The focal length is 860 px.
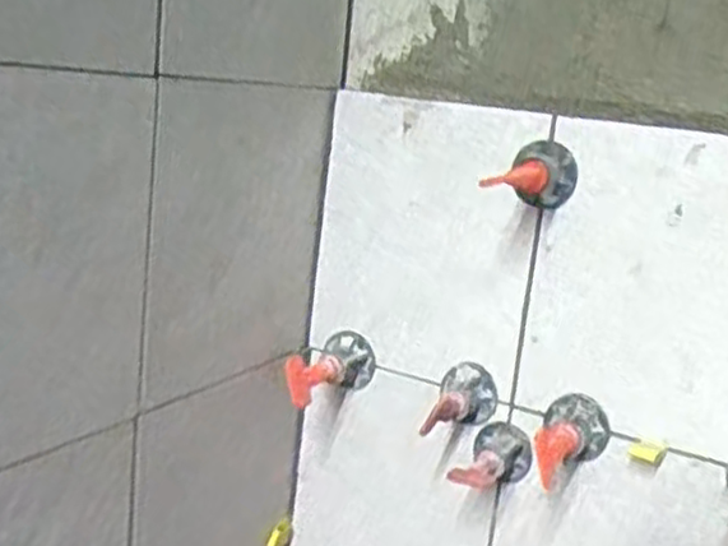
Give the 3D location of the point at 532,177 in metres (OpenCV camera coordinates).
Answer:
(0.077, -0.043, 0.391)

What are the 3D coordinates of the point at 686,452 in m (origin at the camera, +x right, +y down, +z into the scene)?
(0.153, 0.085, 0.406)

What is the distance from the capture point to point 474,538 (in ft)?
1.542

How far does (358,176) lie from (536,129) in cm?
10.4

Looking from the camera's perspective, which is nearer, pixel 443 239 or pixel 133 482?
pixel 133 482

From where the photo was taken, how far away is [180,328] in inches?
15.73

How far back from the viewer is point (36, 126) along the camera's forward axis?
1.037 feet

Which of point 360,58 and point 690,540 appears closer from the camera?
point 690,540

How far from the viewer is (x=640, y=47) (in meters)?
0.411

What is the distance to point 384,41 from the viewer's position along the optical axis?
48.2 centimetres

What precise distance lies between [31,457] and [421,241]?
0.726 ft

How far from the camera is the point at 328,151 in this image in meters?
0.482

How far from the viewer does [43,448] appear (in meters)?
0.344

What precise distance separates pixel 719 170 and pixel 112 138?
0.262 m

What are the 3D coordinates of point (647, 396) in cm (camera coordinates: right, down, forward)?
(13.7, 5.9, 41.3)

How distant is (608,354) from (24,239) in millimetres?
269

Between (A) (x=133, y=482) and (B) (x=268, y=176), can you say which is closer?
(A) (x=133, y=482)

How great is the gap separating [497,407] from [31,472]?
0.746 ft

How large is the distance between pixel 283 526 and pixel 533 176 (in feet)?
0.876

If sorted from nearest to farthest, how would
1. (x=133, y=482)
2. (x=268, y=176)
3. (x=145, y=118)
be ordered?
(x=145, y=118) < (x=133, y=482) < (x=268, y=176)

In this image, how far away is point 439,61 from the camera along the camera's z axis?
465mm

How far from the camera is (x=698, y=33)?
1.309 feet

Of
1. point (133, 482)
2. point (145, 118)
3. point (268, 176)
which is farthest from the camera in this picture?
point (268, 176)
